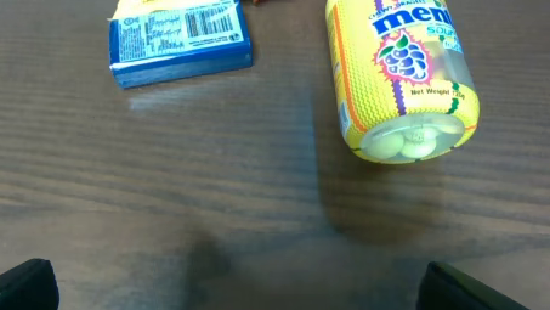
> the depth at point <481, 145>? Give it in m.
0.209 m
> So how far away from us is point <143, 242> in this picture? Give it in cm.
18.2 cm
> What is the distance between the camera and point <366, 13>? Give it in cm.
17.8 cm
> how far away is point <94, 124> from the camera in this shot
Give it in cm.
21.0 cm
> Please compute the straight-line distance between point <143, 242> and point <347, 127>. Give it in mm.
107 mm
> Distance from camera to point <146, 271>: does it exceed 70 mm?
yep
